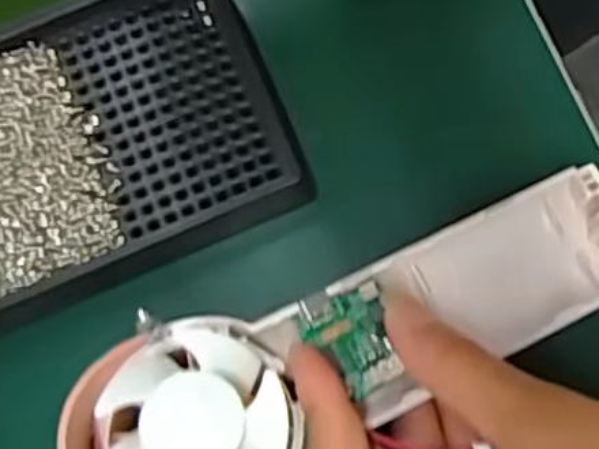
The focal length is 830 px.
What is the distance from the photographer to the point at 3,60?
0.29 metres

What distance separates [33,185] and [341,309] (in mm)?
107

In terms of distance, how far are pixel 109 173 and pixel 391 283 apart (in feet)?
0.33

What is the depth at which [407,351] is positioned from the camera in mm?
232

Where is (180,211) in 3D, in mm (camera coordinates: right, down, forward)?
(-38, -4, 274)

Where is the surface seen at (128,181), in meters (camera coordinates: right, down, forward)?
(-0.055, -0.014, 0.279)

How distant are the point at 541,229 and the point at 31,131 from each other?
0.555 feet

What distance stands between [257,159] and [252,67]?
0.107 feet

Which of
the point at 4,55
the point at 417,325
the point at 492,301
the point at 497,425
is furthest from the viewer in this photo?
the point at 4,55

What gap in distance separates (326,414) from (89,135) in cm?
12.6

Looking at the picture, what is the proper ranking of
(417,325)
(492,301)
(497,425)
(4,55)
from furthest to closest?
1. (4,55)
2. (492,301)
3. (417,325)
4. (497,425)

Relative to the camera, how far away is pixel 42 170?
278 mm

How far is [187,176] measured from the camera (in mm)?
277

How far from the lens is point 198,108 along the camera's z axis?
0.922 feet

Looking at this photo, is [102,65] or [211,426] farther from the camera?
[102,65]

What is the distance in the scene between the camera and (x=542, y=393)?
0.685ft

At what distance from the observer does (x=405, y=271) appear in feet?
0.82

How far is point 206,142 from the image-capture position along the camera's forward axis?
0.911ft

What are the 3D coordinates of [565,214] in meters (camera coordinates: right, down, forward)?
(0.088, -0.003, 0.266)

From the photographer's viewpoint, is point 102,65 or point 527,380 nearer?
point 527,380

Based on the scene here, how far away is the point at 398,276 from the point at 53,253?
0.11 metres

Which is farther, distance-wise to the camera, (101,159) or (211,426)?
(101,159)

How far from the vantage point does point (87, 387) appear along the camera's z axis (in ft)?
0.76
